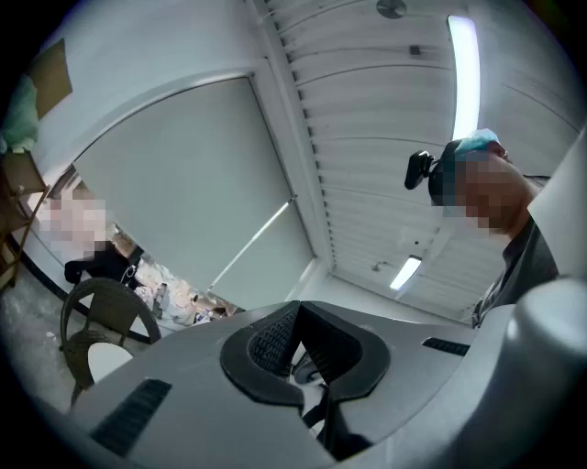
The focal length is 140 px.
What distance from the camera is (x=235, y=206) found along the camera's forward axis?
142.4 cm

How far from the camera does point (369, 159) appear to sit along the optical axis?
1.397 meters

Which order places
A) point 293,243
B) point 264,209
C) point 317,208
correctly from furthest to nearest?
point 293,243, point 317,208, point 264,209

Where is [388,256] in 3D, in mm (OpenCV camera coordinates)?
(1737, 439, 2328)

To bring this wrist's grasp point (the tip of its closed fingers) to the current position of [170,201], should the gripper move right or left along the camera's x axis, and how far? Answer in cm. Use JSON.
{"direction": "left", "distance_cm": 105.4}

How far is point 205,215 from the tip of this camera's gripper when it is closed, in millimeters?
1415

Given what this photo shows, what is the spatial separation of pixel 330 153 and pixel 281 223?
120.8 centimetres

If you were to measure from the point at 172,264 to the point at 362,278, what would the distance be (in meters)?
3.915

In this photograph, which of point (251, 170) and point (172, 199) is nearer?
point (172, 199)

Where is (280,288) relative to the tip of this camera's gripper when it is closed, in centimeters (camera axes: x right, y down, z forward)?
(-30.9, 97.2, 239.2)

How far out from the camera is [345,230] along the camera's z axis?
2539 millimetres

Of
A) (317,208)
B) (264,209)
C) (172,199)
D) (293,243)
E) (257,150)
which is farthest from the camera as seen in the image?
(293,243)

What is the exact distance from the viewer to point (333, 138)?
1.446m

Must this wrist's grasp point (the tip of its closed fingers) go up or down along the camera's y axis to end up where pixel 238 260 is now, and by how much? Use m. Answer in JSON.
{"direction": "down", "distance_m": 0.280}

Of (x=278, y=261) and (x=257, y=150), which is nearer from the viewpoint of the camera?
(x=257, y=150)

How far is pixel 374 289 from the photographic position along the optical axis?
319.6 centimetres

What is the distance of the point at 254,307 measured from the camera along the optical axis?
6.779 feet

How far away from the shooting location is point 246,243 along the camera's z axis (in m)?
1.671

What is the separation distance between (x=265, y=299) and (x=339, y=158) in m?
2.456

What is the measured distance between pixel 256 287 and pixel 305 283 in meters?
1.284

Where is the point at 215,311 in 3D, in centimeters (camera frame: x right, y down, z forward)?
(-104.7, 102.4, 152.8)

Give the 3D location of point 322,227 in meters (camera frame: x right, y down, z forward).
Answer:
(0.487, -0.114, 2.557)

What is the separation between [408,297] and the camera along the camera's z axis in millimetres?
2647

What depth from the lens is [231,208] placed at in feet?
4.580

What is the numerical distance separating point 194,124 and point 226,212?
2.935 feet

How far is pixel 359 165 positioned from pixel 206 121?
1.686m

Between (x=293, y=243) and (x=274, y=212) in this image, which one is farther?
(x=293, y=243)
